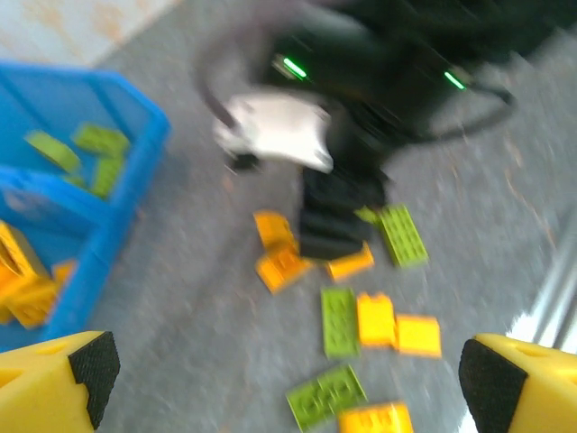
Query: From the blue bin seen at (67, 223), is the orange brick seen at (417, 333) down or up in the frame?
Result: down
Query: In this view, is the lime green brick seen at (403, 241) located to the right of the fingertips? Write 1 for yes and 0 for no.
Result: 1
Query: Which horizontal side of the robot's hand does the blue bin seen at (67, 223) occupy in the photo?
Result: left
